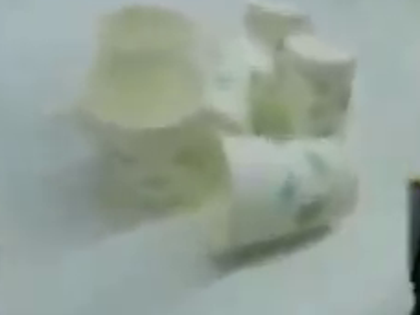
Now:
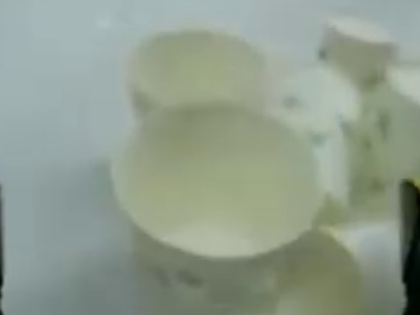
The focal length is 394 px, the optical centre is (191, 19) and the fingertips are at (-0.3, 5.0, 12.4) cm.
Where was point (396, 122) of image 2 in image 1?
[289, 71]
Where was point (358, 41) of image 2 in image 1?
[275, 15]
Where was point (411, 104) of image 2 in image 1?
[299, 56]
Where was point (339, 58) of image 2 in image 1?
[258, 28]
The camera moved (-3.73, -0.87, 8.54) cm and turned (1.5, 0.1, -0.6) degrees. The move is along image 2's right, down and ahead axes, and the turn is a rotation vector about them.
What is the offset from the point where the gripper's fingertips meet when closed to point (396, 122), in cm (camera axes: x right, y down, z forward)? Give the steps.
Same point in image 1: (289, 71)
Lens distortion: too large to triangulate
Depth ~ 17.4 cm
Right of the camera ~ 10.3 cm
Down from the camera ~ 5.2 cm
From the fingertips = (right, down, depth) - fingertips = (10.3, 5.2, 17.4) - (-0.3, 5.0, 12.4) = (10.6, 0.2, 5.0) cm
Would closing now pinch that exact spot? no
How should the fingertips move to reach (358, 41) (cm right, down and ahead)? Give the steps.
Same point in image 1: (275, 15)
Lens distortion: too large to triangulate
Depth ~ 22.9 cm
Right of the camera ~ 10.3 cm
Down from the camera ~ 1.4 cm
From the fingertips = (right, down, depth) - fingertips = (10.3, 1.4, 22.9) - (-0.3, 5.0, 12.4) = (10.6, -3.6, 10.5) cm
Would closing now pinch that exact spot? no
